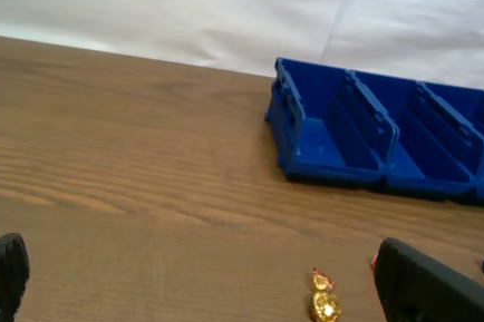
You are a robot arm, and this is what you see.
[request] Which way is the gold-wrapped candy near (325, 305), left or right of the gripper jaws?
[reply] From what I can see, right.
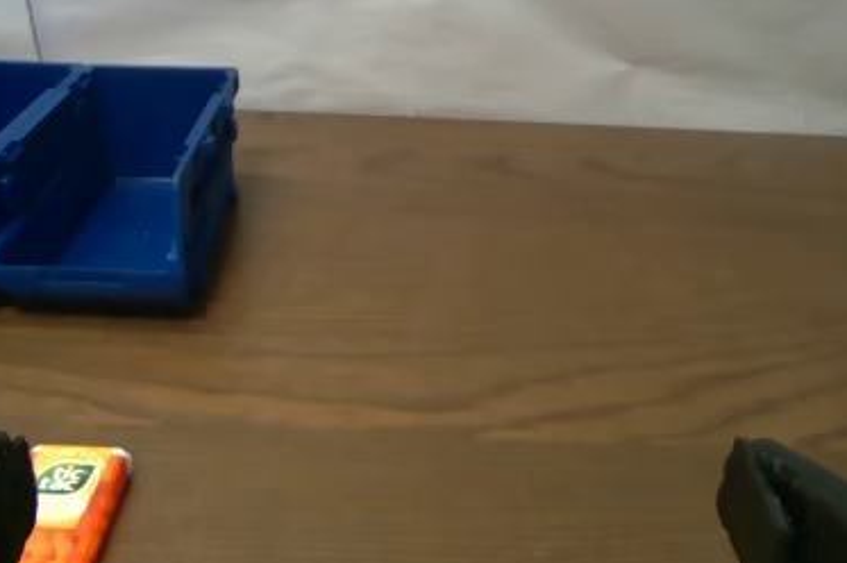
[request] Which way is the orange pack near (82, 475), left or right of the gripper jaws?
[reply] From what I can see, left.
